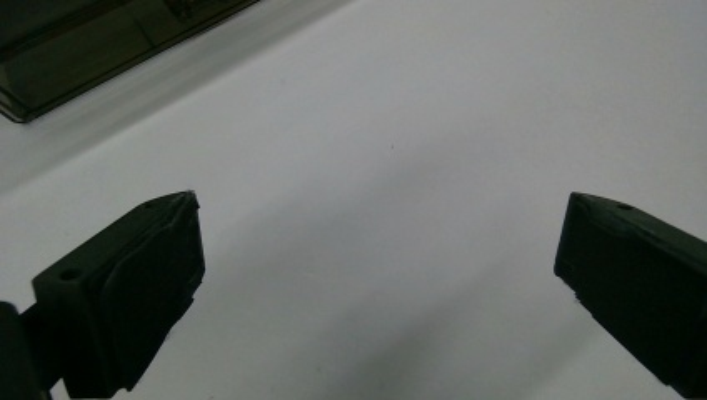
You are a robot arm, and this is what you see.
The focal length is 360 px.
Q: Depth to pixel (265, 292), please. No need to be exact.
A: 146 millimeters, roughly.
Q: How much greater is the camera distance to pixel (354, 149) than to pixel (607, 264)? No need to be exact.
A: By about 96 millimeters.
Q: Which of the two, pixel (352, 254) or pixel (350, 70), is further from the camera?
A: Pixel (350, 70) is further.
